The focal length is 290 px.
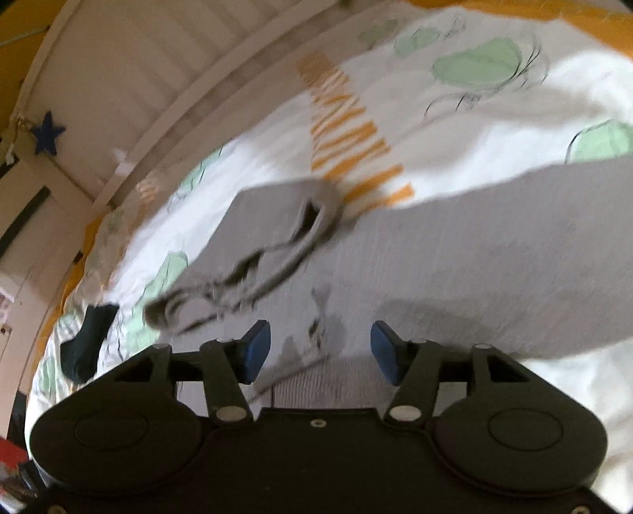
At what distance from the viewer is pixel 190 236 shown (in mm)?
533

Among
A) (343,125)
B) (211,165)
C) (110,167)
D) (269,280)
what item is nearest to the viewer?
(269,280)

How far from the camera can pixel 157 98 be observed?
89.3 cm

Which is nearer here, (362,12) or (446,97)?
(446,97)

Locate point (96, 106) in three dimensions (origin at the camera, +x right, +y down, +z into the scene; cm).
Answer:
(-95.4, -65.5, 85.1)

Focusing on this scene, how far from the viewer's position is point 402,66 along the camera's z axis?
38.4 centimetres

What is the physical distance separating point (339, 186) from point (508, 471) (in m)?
0.290

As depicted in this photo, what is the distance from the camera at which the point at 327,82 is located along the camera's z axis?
0.573 meters

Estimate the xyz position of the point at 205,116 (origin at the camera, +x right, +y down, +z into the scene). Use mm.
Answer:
(-441, -548, 973)

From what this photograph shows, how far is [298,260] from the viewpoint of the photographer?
0.819ft

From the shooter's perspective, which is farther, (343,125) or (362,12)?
(362,12)

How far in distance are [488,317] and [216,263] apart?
28.4 centimetres

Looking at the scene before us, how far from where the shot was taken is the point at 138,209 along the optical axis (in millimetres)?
1020

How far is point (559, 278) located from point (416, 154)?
0.177m

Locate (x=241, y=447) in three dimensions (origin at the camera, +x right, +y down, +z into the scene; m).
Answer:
(-0.015, 0.036, 0.047)

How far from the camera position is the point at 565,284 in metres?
0.110

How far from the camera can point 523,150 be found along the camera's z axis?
0.174 m

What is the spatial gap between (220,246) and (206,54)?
35.03 inches

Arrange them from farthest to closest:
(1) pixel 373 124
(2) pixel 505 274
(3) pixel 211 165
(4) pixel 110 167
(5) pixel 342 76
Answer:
(4) pixel 110 167 > (3) pixel 211 165 > (5) pixel 342 76 > (1) pixel 373 124 > (2) pixel 505 274

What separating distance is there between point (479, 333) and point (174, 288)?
311 millimetres

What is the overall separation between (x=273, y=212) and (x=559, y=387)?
11.13 inches

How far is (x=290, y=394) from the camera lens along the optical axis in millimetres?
178

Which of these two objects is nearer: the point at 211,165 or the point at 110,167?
the point at 211,165
